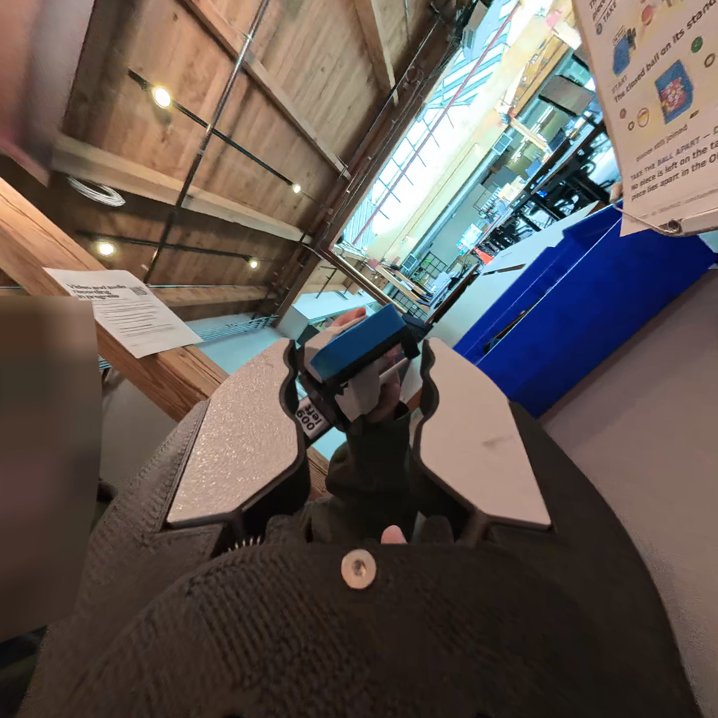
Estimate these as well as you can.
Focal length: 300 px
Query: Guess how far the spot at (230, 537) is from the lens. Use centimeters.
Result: 6.1
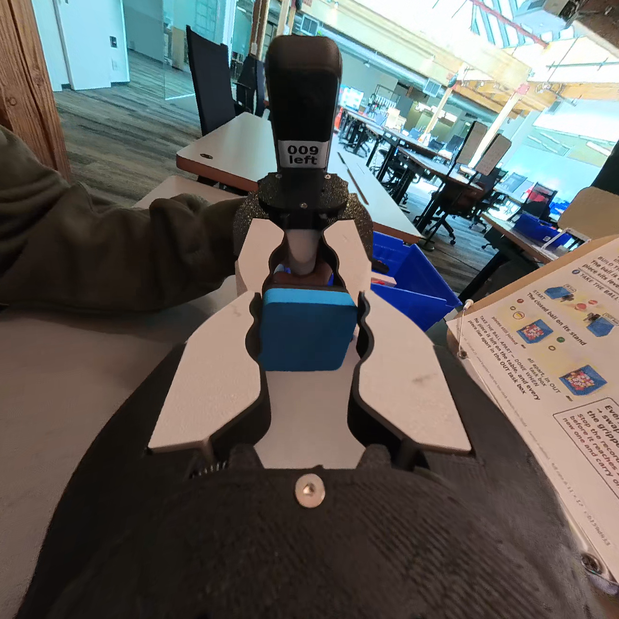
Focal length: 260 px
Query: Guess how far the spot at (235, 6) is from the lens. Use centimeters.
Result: 479.6
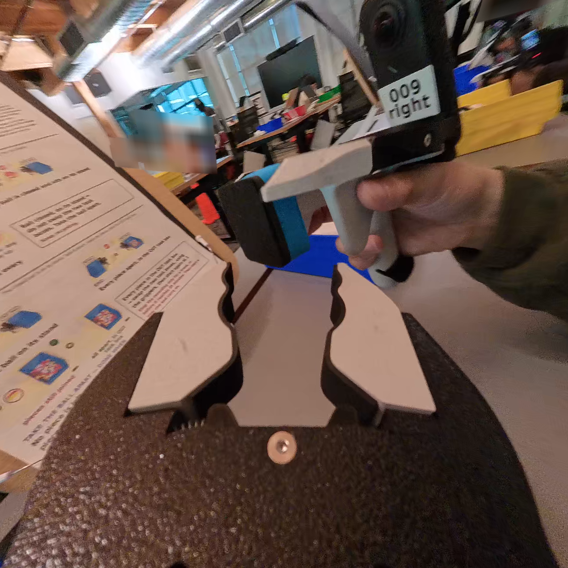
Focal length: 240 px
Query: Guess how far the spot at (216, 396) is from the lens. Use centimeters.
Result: 6.8
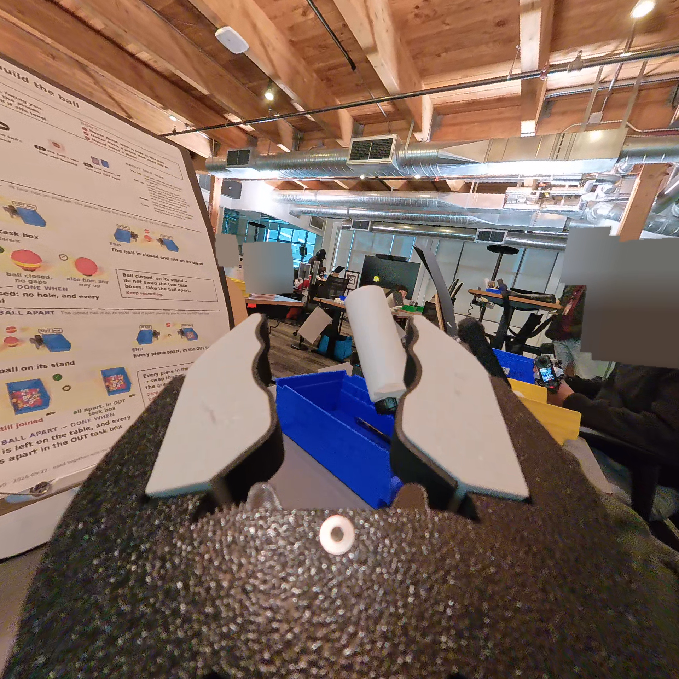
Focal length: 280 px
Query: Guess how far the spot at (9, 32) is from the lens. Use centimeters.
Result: 370.9
